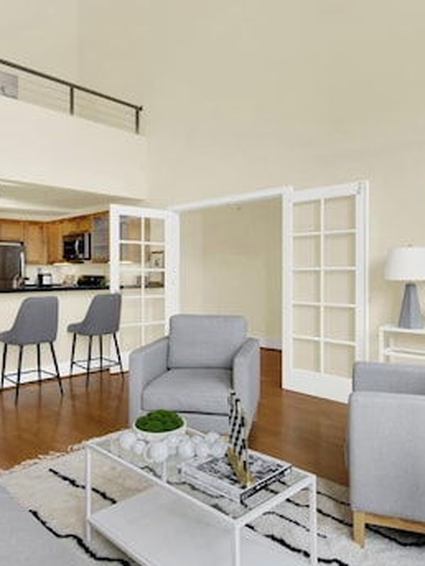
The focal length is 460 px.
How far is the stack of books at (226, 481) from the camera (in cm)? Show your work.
Edge pixels: (179, 475), (291, 467)
Actual span ≈ 40.2 cm
Span in pixels = √((291 − 179)² + (475 − 467)²) = 112 px
Distance = focal length × actual span ÷ span in pixels = 460 × 40.2 ÷ 112 = 165.1 cm
